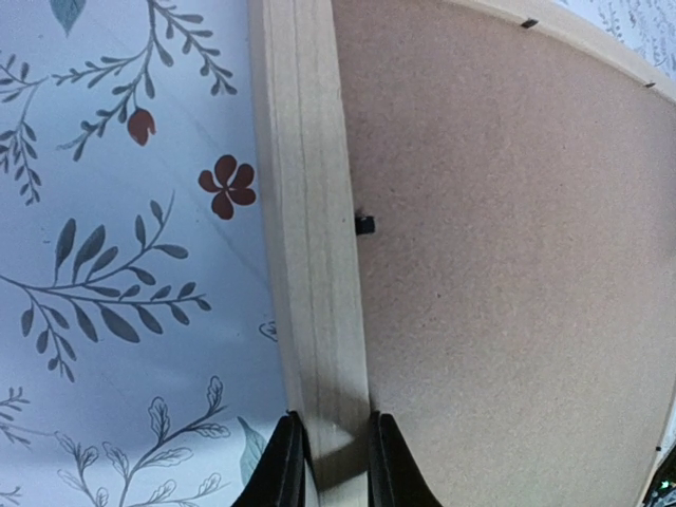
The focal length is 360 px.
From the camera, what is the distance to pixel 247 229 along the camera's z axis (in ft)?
0.327

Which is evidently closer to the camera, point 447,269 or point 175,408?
point 175,408

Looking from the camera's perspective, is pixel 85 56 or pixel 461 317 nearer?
pixel 85 56

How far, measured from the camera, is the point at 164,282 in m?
0.092

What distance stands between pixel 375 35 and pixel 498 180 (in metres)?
0.067

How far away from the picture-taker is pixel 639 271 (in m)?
0.160

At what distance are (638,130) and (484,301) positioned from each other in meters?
0.159

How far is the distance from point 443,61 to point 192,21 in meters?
0.085

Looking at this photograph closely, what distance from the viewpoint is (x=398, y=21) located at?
0.105 meters

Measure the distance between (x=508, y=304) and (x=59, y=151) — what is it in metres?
0.161

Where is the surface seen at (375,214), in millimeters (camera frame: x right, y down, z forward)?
(12, -10, 108)

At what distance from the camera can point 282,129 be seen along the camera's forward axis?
3.49 inches

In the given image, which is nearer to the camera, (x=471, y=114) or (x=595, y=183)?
(x=471, y=114)

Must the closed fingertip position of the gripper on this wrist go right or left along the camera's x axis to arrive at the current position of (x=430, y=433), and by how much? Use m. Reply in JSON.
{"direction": "right", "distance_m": 0.035}

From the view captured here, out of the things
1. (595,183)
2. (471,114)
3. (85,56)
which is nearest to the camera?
(85,56)

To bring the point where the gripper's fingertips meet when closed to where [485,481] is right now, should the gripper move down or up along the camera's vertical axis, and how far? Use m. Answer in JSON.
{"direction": "down", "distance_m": 0.056}

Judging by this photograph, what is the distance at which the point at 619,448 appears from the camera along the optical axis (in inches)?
6.86

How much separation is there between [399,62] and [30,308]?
13.9 centimetres

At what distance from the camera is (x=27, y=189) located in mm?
76

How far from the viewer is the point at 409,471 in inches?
2.51

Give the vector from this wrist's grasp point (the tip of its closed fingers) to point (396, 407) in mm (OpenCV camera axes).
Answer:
(20, 1, 17)

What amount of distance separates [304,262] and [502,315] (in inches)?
3.30

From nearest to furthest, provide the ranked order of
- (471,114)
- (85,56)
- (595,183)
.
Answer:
(85,56), (471,114), (595,183)

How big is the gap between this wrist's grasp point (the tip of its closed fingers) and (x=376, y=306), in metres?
0.039

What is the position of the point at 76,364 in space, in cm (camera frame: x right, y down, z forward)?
(-7.6, 3.4, 8.4)

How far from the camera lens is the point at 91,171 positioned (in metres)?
0.083

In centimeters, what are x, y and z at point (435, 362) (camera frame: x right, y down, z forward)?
(3.5, 3.9, 11.7)
